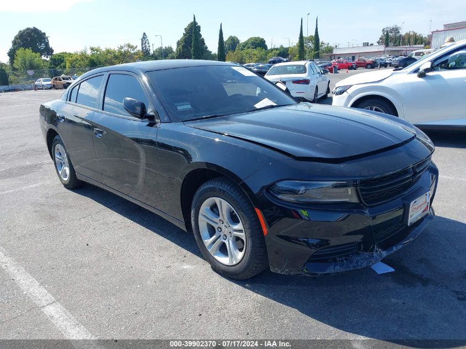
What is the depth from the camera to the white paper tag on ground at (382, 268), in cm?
302.1
